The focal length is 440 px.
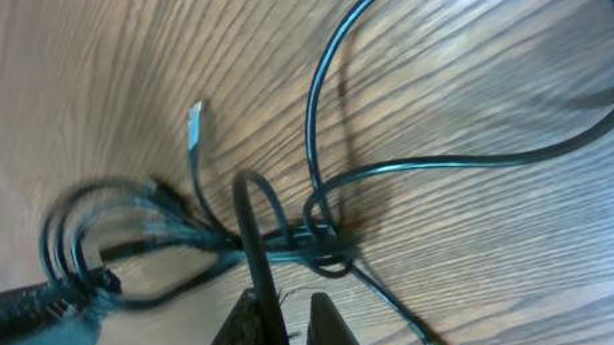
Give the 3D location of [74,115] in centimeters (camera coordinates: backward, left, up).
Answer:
(-38.0, 20.9, 5.1)

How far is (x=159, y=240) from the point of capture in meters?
0.404

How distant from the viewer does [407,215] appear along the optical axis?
23.9cm

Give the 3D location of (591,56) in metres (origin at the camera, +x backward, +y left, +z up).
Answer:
(-0.158, -0.104, 0.042)

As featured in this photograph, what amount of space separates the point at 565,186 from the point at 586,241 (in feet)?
0.094

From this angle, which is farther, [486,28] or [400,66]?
[400,66]

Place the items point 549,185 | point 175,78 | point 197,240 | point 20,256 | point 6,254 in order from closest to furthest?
point 549,185, point 175,78, point 197,240, point 20,256, point 6,254

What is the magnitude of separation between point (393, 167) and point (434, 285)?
77 mm

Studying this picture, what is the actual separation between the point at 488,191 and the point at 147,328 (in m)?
0.466

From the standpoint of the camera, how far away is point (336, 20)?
0.667 ft

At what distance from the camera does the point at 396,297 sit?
274mm

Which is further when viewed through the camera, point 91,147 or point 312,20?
point 91,147

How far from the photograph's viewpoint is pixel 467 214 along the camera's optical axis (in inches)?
8.61

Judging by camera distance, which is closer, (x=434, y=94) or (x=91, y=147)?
(x=434, y=94)

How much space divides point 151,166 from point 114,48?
3.81 inches

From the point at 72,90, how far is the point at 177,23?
0.159 m

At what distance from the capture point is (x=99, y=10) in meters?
0.291

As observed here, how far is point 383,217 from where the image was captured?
0.814ft

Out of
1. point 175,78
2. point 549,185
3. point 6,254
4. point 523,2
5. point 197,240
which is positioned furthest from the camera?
point 6,254

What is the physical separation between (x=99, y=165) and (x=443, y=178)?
318 mm

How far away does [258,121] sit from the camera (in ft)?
0.860

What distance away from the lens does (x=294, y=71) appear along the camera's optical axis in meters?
0.230

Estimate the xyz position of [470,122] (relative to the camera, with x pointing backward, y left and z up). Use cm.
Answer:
(-19.5, -7.3, 2.3)
